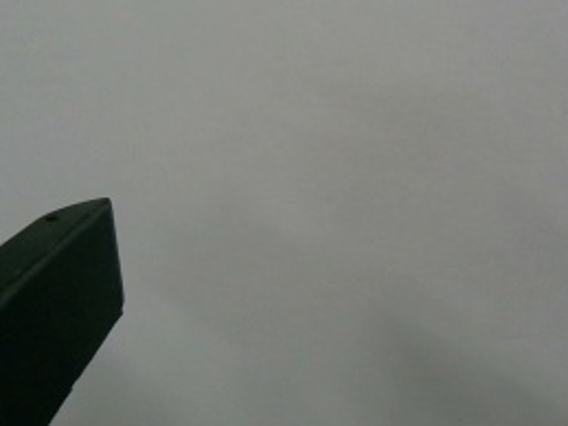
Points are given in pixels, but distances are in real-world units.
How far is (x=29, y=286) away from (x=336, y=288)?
0.355ft

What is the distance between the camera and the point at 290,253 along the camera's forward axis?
0.552 feet

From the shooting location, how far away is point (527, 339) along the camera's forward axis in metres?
0.142

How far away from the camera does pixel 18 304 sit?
0.210 ft

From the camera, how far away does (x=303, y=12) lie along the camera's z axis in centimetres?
22.4

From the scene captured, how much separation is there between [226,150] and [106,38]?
100 millimetres

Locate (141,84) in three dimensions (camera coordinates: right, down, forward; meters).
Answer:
(-0.065, -0.059, 0.218)

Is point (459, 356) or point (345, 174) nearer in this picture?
point (459, 356)

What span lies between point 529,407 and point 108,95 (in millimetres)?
204

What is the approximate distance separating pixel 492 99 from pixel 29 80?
211 mm

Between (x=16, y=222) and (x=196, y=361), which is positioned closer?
(x=196, y=361)

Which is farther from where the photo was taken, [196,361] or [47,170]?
[47,170]

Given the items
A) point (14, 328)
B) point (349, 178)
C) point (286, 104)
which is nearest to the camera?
point (14, 328)

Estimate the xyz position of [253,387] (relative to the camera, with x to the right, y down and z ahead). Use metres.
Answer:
(-0.009, 0.054, 0.151)

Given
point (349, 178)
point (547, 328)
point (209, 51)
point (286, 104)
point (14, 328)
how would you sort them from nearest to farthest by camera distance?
point (14, 328) < point (547, 328) < point (349, 178) < point (286, 104) < point (209, 51)

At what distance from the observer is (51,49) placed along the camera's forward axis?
0.789 feet

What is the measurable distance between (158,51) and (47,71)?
5.6cm

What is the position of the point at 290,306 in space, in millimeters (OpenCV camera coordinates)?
(2, 31, 160)

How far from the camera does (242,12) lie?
0.758ft

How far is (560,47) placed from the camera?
0.190m

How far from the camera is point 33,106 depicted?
0.223m

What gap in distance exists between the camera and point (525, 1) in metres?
0.205

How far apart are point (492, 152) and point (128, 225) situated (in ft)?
0.459
